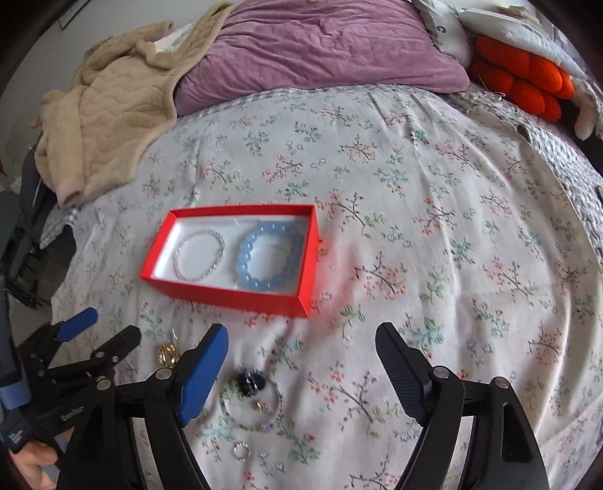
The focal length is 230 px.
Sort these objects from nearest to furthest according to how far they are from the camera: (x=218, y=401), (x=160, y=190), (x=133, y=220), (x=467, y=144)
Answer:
(x=218, y=401) → (x=467, y=144) → (x=133, y=220) → (x=160, y=190)

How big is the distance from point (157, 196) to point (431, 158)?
18.74 inches

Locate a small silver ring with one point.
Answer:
[241,450]

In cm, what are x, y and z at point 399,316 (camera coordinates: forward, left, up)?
(19.7, -8.9, -4.7)

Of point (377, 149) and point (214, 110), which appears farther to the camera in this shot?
point (214, 110)

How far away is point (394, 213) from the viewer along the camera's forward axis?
25.3 centimetres

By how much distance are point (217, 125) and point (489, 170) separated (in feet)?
1.586

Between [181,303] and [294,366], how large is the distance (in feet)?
0.504

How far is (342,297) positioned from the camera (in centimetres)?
21.9

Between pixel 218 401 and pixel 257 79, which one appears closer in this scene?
pixel 218 401

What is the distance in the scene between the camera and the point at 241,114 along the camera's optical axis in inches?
14.54

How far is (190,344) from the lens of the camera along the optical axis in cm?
21.9

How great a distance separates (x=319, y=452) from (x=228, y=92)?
0.701 m

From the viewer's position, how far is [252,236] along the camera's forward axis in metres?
0.225

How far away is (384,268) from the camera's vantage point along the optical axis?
8.86 inches

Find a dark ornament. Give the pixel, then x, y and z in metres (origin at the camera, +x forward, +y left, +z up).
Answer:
(250,381), at (0.185, 0.046, -0.103)

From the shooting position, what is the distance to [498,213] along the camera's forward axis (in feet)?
0.733

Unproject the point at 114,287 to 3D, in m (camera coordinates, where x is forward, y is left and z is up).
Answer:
(0.271, 0.290, -0.035)

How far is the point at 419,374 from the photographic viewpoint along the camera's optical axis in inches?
2.73
